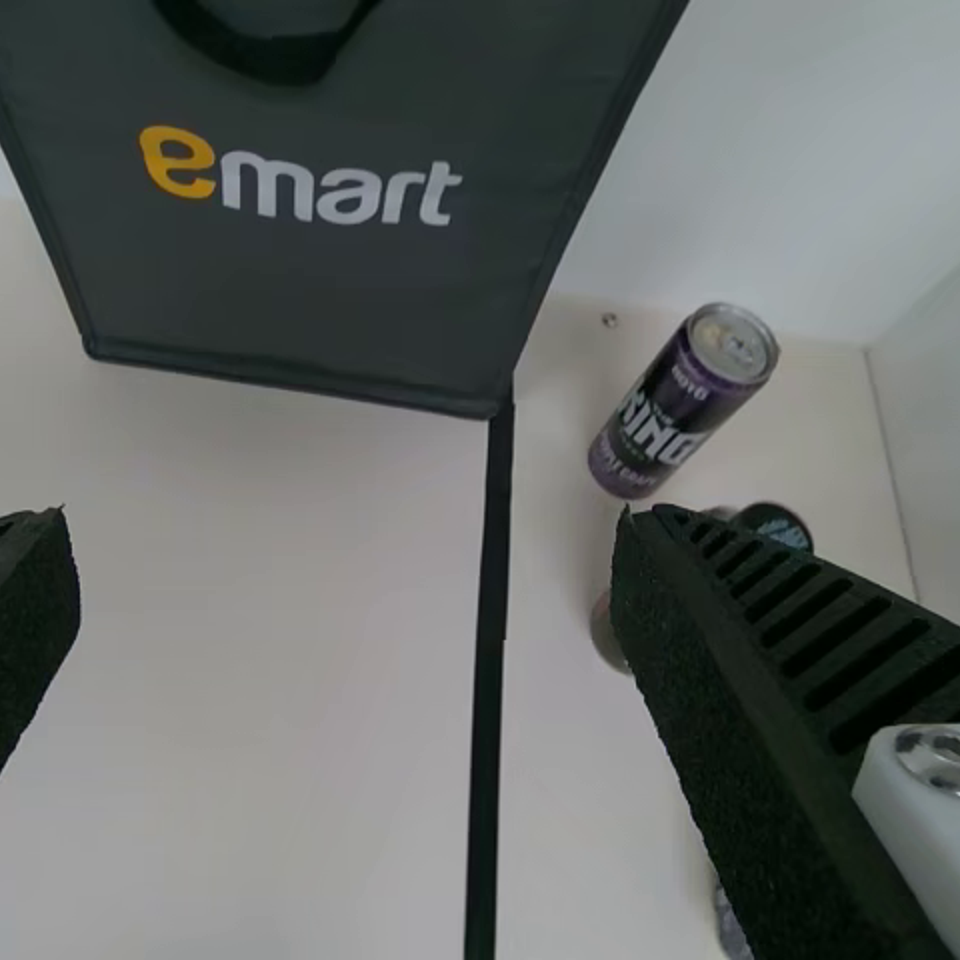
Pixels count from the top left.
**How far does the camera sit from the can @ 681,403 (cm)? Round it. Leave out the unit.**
45

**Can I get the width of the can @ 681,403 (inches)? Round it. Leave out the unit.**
2

